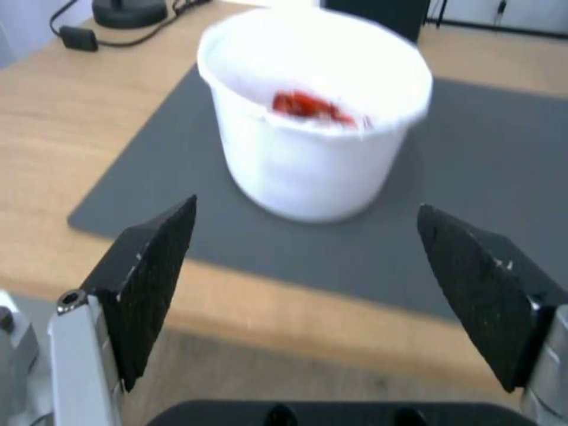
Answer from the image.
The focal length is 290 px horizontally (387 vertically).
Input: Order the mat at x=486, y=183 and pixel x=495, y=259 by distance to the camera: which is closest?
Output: pixel x=495, y=259
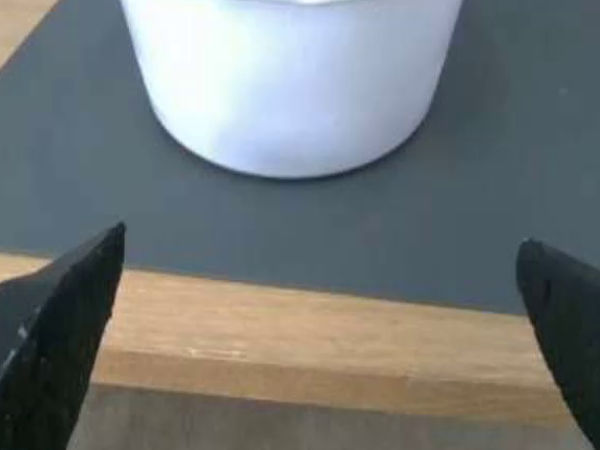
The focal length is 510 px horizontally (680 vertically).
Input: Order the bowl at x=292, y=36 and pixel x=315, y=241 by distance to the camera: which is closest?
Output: the bowl at x=292, y=36
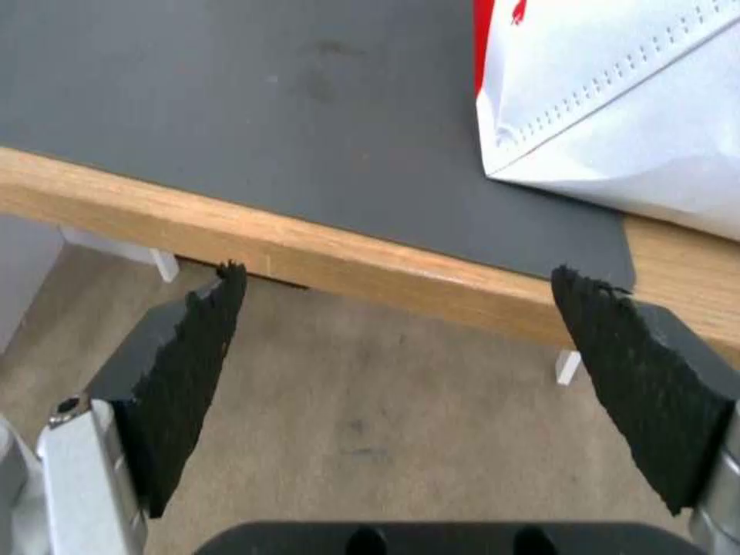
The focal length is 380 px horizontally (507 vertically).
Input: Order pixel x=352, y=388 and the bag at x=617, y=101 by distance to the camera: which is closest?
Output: the bag at x=617, y=101
